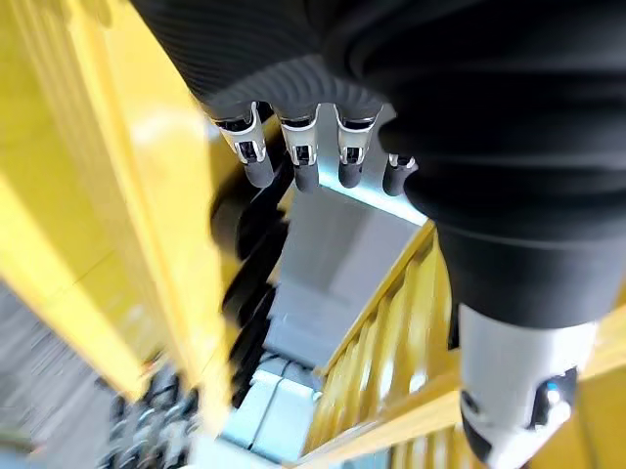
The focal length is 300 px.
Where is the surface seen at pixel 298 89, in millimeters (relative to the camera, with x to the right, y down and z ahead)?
(-6, -43, 81)

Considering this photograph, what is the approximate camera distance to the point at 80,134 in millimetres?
151

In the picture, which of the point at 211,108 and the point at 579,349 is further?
the point at 211,108

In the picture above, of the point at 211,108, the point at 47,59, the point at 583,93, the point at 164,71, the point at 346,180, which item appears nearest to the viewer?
the point at 583,93

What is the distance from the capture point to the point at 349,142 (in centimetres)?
16.4

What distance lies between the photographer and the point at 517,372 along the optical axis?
0.236 ft

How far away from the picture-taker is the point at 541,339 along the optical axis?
6.5 centimetres

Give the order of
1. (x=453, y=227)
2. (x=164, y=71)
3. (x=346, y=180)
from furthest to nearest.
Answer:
(x=346, y=180) > (x=164, y=71) > (x=453, y=227)

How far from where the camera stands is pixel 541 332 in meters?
0.064

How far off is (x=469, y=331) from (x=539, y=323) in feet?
0.054

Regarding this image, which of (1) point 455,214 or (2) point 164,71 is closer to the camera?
(1) point 455,214

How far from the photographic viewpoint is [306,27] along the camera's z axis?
0.061 metres

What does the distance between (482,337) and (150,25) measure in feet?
0.344

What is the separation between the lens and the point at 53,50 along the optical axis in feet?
0.386

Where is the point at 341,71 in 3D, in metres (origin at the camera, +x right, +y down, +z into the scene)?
(0.004, -0.036, 0.061)

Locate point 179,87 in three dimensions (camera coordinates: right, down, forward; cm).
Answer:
(-7.4, -8.7, 16.2)

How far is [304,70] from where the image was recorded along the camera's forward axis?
0.241 feet

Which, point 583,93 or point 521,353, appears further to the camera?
point 521,353

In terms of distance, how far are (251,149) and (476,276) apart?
0.387ft

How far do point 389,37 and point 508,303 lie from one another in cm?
5.5

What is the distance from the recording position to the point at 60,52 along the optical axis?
11.7 cm

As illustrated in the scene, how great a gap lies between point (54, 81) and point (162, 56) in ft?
0.154
